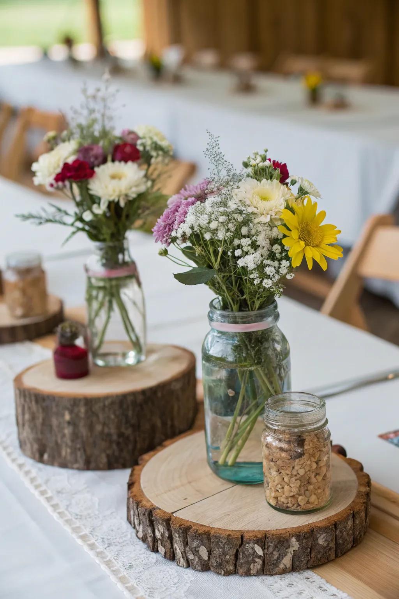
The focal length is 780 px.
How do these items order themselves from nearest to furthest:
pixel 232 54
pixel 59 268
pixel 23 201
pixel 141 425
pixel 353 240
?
pixel 141 425 → pixel 59 268 → pixel 23 201 → pixel 353 240 → pixel 232 54

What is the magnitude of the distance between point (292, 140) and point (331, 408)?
2.55 metres

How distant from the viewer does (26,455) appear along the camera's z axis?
1.17 m

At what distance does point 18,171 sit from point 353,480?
11.8 feet

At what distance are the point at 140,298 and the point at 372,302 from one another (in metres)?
2.60

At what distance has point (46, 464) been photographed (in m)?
1.15

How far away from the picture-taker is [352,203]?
3338mm

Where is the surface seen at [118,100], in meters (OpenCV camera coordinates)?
(-0.48, -1.19, 4.66)

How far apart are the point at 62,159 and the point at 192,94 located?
3622 millimetres

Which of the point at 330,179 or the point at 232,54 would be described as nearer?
the point at 330,179

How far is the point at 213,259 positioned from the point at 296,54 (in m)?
7.34

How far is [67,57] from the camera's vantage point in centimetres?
617

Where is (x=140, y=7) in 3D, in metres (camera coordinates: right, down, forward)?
(-0.57, -2.81, 7.52)

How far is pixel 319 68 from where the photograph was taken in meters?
5.69

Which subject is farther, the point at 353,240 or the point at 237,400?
the point at 353,240

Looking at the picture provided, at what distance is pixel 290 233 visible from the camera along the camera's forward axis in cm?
82

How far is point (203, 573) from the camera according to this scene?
2.85 ft

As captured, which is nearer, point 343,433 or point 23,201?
point 343,433

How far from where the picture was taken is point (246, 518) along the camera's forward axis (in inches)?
34.3

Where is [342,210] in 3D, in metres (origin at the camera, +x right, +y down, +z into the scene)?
(0.62, -0.38, 3.38)

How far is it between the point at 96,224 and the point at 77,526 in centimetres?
45

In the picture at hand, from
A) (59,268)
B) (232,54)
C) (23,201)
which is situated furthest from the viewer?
(232,54)

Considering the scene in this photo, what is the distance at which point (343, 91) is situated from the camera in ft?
14.6
